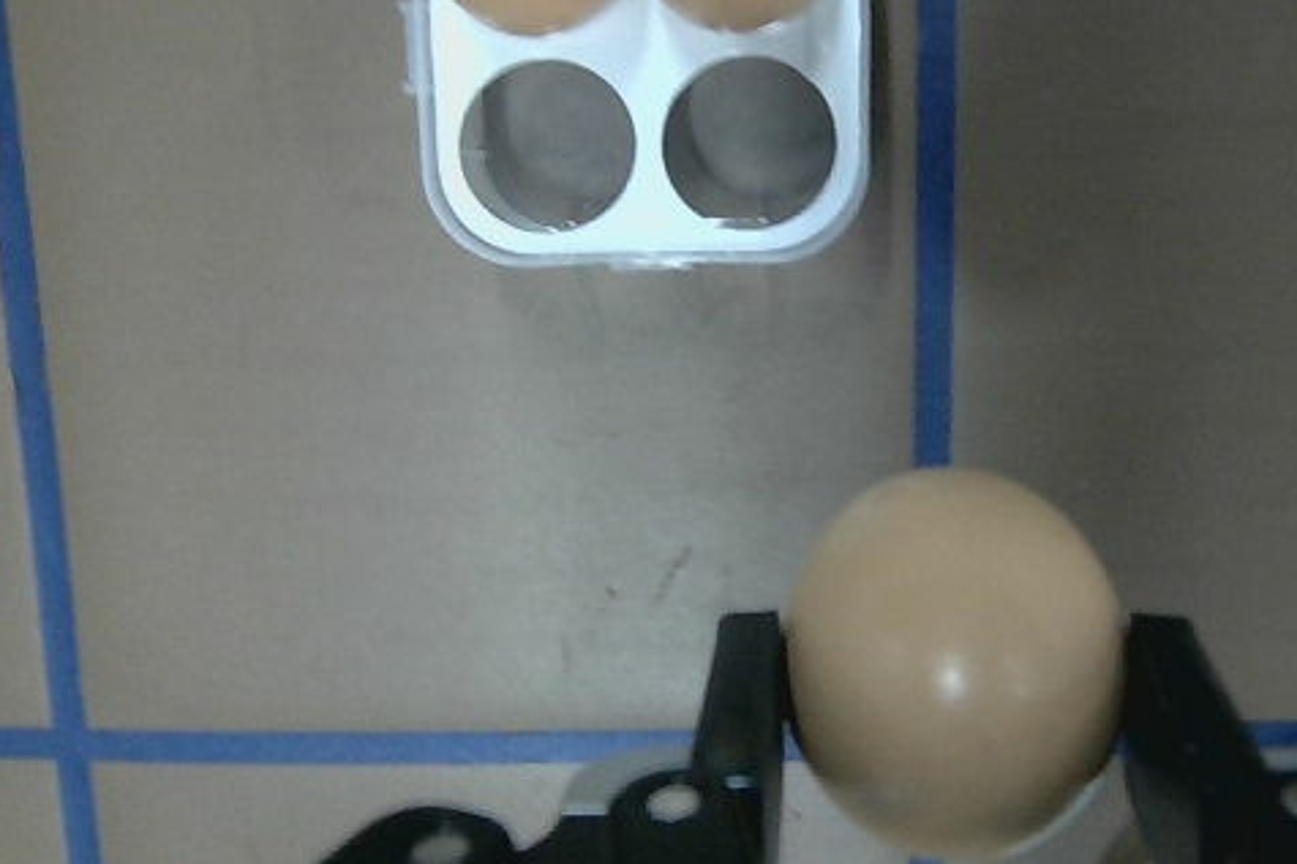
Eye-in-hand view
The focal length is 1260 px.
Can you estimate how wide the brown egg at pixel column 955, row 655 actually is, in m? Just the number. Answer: 0.038
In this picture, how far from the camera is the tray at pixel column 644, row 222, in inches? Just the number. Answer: 11.6
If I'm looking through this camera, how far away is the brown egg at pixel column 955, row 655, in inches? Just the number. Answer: 5.3
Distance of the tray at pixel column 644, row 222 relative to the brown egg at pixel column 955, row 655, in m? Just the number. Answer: 0.177
